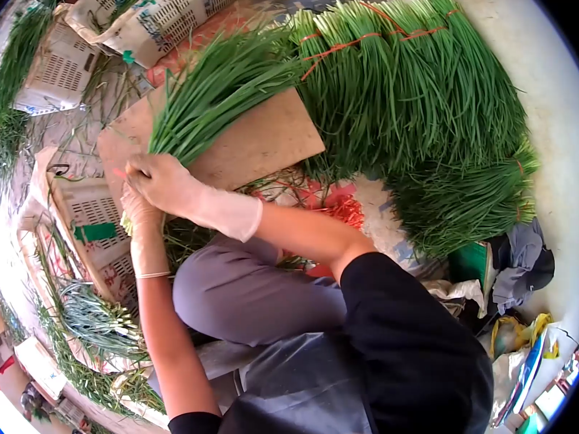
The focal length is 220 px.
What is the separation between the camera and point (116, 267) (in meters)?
0.504

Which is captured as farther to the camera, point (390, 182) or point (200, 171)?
point (390, 182)

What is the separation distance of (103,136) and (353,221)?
0.795m

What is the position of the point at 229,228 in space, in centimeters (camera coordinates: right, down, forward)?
(-7.5, 1.5, 27.1)

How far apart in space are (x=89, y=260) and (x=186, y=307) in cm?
42.0

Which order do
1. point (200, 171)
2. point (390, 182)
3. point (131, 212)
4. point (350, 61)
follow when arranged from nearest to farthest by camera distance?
1. point (131, 212)
2. point (200, 171)
3. point (350, 61)
4. point (390, 182)

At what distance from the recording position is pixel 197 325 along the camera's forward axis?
251 mm

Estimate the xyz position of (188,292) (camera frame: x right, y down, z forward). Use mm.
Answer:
(-125, 95, 245)

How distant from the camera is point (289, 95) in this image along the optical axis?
0.408 meters

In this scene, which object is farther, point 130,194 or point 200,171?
point 200,171

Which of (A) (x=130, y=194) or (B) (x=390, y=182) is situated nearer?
(A) (x=130, y=194)

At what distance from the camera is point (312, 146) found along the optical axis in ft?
1.404

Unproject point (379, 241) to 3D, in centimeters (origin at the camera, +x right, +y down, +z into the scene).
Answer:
(36.4, 9.7, 84.2)

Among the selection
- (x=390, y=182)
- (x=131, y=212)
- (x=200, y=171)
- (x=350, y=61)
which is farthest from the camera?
(x=390, y=182)

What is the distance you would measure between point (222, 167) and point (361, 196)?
1.792 feet

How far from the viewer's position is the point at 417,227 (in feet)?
2.542

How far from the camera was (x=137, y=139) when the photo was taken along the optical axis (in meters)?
0.388

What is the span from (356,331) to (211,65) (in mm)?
449

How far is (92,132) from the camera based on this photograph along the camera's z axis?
2.027 feet

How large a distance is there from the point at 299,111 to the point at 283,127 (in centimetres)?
5.0

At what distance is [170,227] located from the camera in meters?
0.694

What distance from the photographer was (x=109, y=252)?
50.1cm

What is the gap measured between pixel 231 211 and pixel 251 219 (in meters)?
0.027
